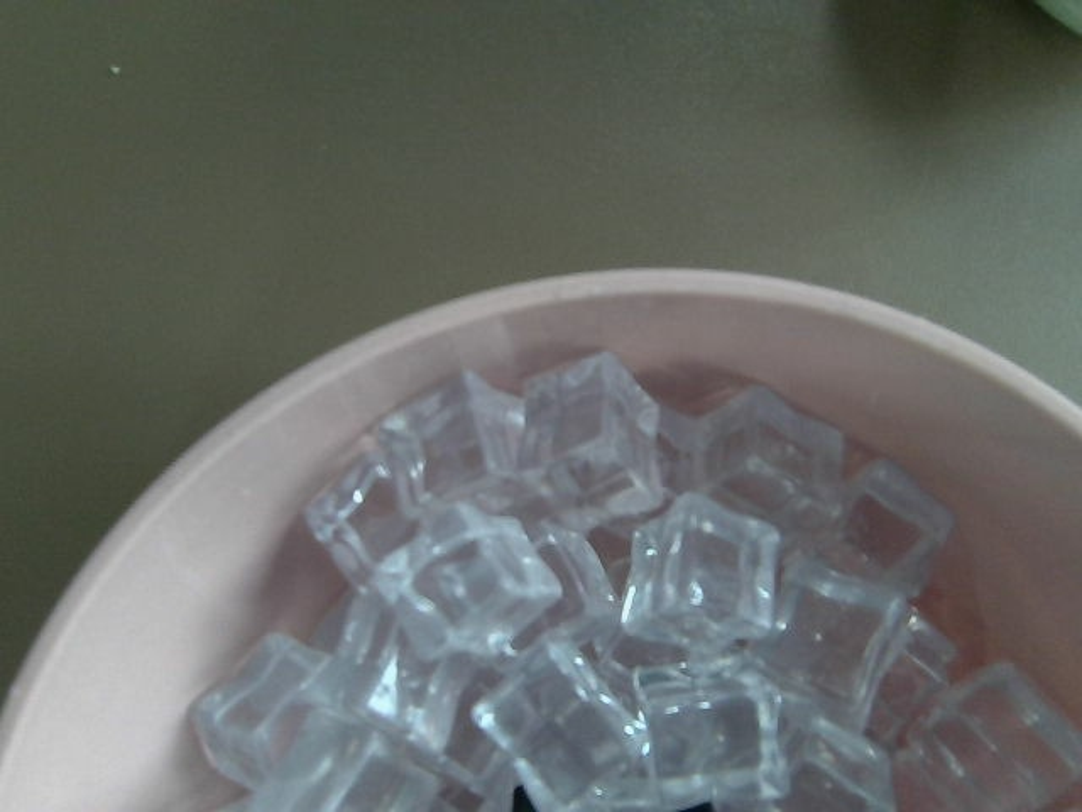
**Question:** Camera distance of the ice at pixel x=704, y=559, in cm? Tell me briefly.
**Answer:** That's 15.1 cm.

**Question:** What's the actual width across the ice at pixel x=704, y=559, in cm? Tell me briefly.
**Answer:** About 2.7 cm.

